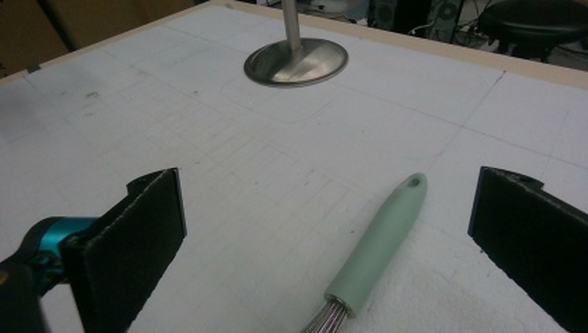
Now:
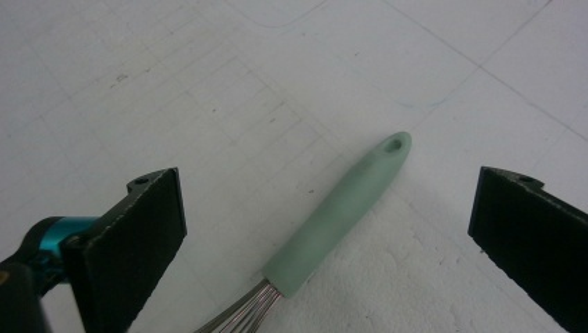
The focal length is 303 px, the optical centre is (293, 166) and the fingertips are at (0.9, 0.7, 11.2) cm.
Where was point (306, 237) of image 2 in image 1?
[358, 260]
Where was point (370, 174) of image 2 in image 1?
[401, 204]
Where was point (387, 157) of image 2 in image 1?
[411, 191]
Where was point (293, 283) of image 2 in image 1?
[355, 301]
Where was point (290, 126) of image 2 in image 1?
[322, 186]
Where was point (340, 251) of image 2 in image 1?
[391, 278]
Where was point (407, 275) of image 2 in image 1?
[460, 290]
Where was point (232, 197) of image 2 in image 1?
[283, 246]
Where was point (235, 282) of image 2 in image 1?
[297, 320]
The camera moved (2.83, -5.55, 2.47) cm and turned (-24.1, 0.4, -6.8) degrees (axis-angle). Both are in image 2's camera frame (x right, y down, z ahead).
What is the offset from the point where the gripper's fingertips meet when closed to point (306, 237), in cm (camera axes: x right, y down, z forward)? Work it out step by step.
Match in image 1: (358, 260)
Lens distortion: small
Without the rotation = (358, 260) rotated by (24.1, -0.4, 6.8) degrees = (349, 136)
Parallax in y = 136 - 237 = -101 px
Pixels from centre = 136 - 166 = -30 px
Depth = (focal length · move down - pixels from centre · move ahead) / parallax = (303 · (-5.55) - (-30) · 2.47) / (-101) = (-1681.65 - (-74.1)) / (-101) = -1607.55 / (-101) = 15.9 cm
Right of the camera = (x - centre x) · depth / focal length = (306 - 293) · 15.9 / 303 = 0.7 cm
Down from the camera = (y - centre y) · depth / focal length = (237 - 166) · 15.9 / 303 = 3.7 cm
Offset = (right, down, depth) - fingertips = (0.7, 3.7, 15.9) - (0.9, 0.7, 11.2) = (-0.2, 3.0, 4.7) cm
Is that point where the fingertips would close? no
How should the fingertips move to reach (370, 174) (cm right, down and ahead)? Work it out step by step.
Match in image 1: (401, 204)
Lens distortion: small
Without the rotation = (401, 204) rotated by (24.1, -0.4, 6.8) degrees = (404, 87)
Parallax in y = 87 - 174 = -87 px
Pixels from centre = 87 - 166 = -79 px
Depth = (focal length · move down - pixels from centre · move ahead) / parallax = (303 · (-5.55) - (-79) · 2.47) / (-87) = (-1681.65 - (-195.13)) / (-87) = -1486.52 / (-87) = 17.1 cm
Right of the camera = (x - centre x) · depth / focal length = (370 - 293) · 17.1 / 303 = 4.3 cm
Down from the camera = (y - centre y) · depth / focal length = (174 - 166) · 17.1 / 303 = 0.5 cm
Offset = (right, down, depth) - fingertips = (4.3, 0.5, 17.1) - (0.9, 0.7, 11.2) = (3.4, -0.2, 5.9) cm
Is that point where the fingertips would close? no
